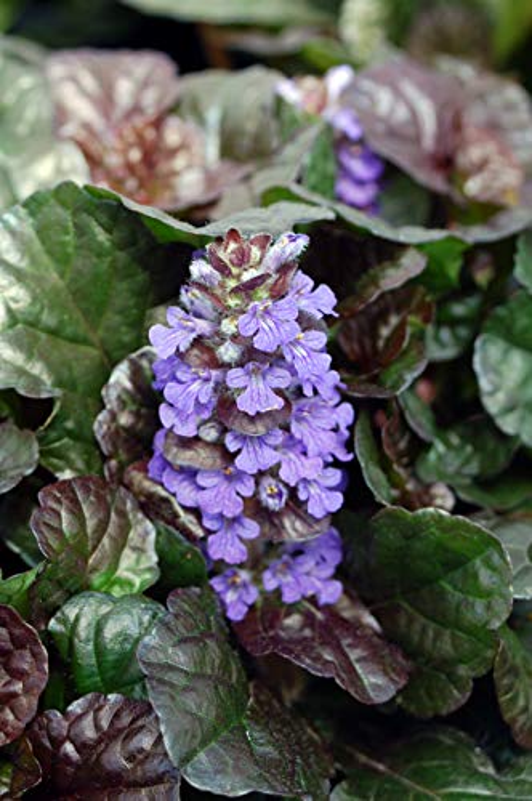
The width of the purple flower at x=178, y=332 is 1.0 cm.
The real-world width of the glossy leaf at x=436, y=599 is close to 3.4 cm.
